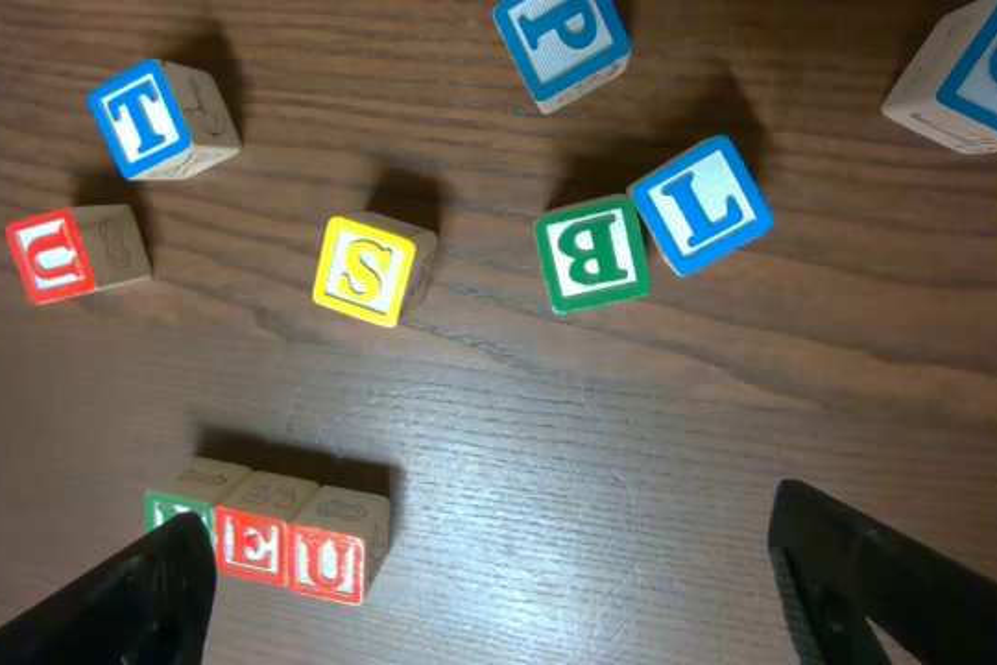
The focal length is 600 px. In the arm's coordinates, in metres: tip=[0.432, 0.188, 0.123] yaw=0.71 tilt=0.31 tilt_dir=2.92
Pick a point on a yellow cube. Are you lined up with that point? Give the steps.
Yellow cube: pixel (377, 250)
Going straight down, the gripper lands at: (540, 362)
Offset right in the picture ≈ -0.049 m
Offset up in the picture ≈ 0.041 m
Picture right, in the arm's axes = (cos(yaw), sin(yaw)) = (cos(0.71), sin(0.71)) = (0.758, 0.652)
Picture up, in the arm's axes = (-sin(yaw), cos(yaw)) = (-0.652, 0.758)
Move = offset right × picture right + offset up × picture up = -0.049 × (0.758, 0.652) + 0.041 × (-0.652, 0.758) = (-0.064, -0.001) m
Goal = tip + move = (0.432, 0.188) + (-0.064, -0.001) = (0.368, 0.187) m
Distance to move = √((-0.064)² + (-0.001)²) = 0.064 m
Lined up (within 0.02 m)? 0.064 ≥ 0.02, so no
